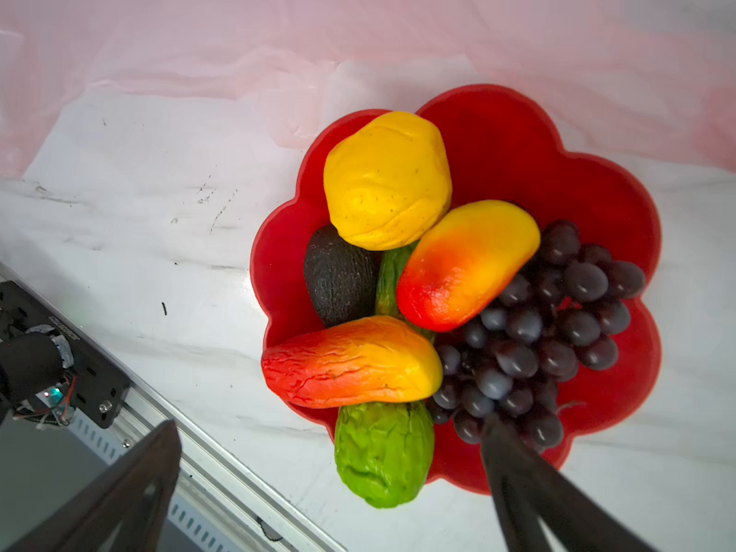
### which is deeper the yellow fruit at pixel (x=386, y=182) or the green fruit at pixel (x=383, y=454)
My answer is the green fruit.

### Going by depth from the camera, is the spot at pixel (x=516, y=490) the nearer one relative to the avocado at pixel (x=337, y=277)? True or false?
true

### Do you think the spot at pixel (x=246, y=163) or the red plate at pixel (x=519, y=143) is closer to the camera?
Should be the red plate at pixel (x=519, y=143).

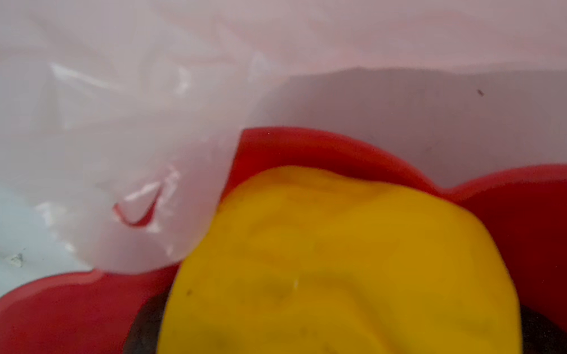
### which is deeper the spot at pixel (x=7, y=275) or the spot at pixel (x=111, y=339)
My answer is the spot at pixel (x=7, y=275).

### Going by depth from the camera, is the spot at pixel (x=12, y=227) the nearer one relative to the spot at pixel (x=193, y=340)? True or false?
false

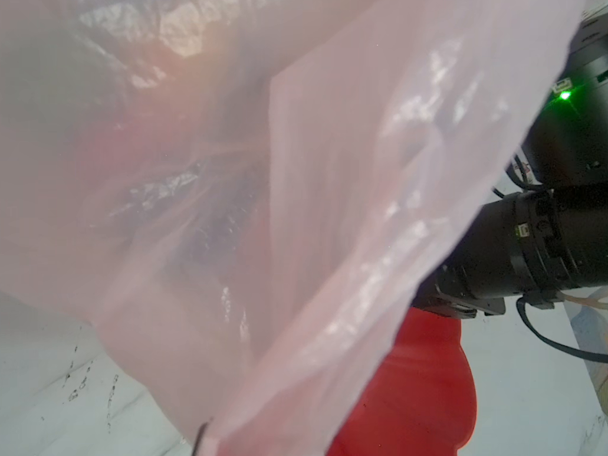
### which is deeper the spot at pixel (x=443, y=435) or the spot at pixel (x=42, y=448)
My answer is the spot at pixel (x=443, y=435).

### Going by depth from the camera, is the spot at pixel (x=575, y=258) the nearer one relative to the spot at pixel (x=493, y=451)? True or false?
true

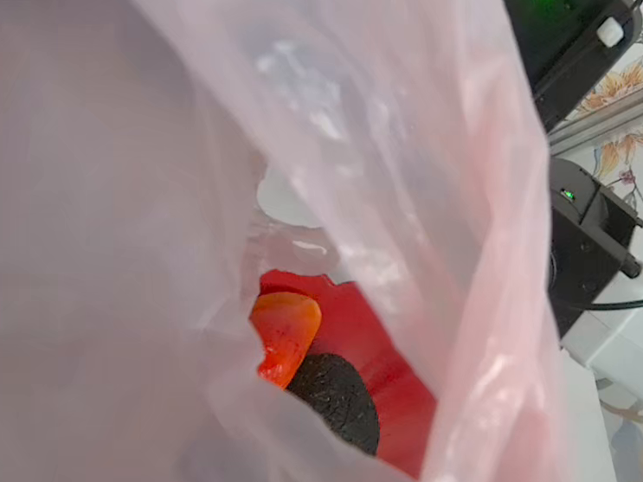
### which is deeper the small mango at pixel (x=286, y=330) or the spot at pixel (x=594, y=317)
My answer is the small mango at pixel (x=286, y=330).

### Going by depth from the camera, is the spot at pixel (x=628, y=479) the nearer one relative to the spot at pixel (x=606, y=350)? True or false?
false

